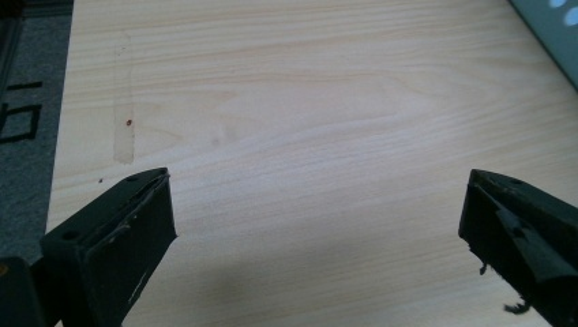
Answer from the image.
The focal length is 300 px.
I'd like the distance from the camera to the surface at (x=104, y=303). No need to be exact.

60 mm

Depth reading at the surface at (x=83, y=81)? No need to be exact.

160 mm

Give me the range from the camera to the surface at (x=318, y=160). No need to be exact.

145 mm

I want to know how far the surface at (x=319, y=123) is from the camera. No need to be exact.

154 mm

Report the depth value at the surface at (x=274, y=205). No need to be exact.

135 mm

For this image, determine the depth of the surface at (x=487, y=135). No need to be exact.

155 mm

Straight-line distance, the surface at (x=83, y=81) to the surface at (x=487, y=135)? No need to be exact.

219 mm

